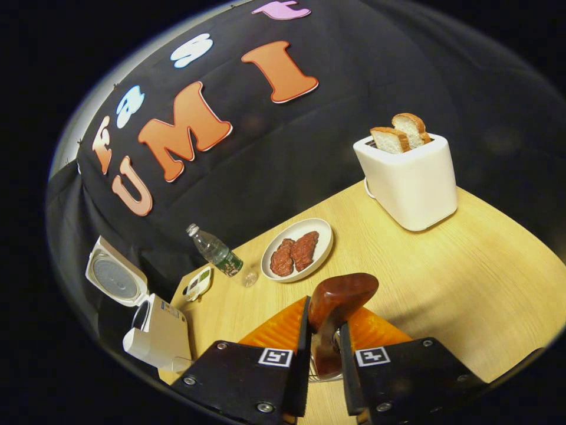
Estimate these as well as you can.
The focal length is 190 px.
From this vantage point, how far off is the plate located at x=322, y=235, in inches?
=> 16.9 inches
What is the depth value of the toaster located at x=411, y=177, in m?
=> 0.217 meters
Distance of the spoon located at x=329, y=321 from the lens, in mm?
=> 91 millimeters
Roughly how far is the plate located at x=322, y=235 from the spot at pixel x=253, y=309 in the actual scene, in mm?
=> 256 millimeters
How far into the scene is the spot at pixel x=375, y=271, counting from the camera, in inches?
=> 10.6 inches
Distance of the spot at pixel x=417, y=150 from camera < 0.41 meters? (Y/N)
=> Y
